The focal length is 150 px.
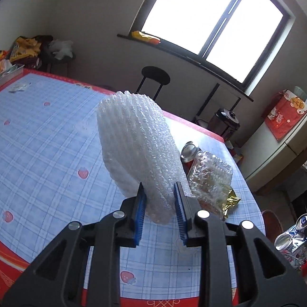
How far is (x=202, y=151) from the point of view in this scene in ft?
1.124

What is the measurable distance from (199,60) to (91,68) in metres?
1.035

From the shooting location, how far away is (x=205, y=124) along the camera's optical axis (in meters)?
1.408

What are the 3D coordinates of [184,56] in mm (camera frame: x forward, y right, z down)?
(1062, 263, -850)

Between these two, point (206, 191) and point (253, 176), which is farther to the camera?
point (253, 176)

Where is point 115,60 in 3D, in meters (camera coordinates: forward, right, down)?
(1.065, -0.343, -0.807)

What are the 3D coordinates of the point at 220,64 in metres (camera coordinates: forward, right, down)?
(1.237, 0.711, -0.949)

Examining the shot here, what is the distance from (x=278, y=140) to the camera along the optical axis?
115.4cm

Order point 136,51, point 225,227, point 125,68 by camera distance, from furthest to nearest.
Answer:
point 125,68
point 136,51
point 225,227

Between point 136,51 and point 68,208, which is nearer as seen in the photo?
point 68,208

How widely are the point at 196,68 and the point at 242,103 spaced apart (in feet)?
2.345

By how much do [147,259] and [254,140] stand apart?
1844 millimetres

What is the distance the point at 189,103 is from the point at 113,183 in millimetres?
1345

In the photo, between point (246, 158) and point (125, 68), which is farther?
point (246, 158)

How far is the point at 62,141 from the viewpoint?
1.062 feet

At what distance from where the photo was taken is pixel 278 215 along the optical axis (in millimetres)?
1629

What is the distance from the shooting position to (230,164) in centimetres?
53.0

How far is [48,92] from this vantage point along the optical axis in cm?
41.7

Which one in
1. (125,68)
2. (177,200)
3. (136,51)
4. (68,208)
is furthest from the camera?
(125,68)

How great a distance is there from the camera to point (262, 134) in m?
1.396

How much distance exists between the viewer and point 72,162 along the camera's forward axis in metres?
0.301

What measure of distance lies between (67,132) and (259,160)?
5.868 ft

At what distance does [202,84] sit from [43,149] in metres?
1.403
